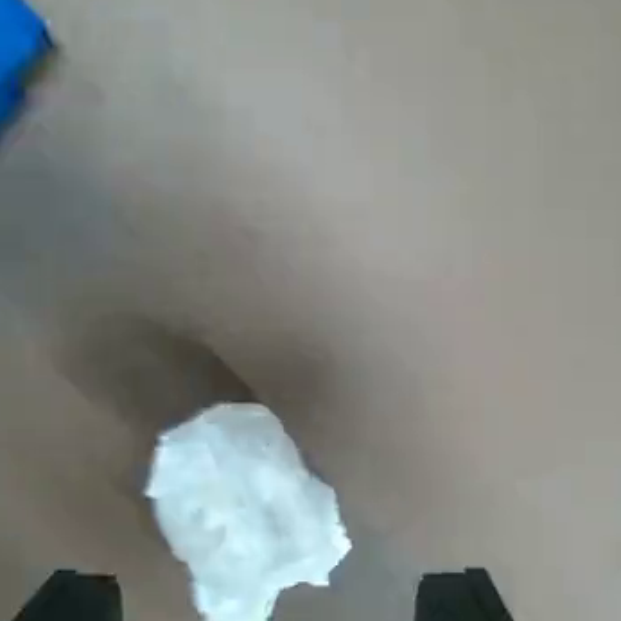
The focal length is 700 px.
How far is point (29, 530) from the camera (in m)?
0.28
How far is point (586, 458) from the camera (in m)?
0.30
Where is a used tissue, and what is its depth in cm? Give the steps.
Position in the image: (244, 516)
Endpoints: (201, 411), (283, 589)
Span in pixels = sqrt((283 - 201)^2 + (589 - 411)^2) = 196 px
True span ≈ 7.5 cm
Depth = focal length * true span / span in pixels = 700 * 7.5 / 196 = 26.8 cm
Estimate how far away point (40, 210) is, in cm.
24.9
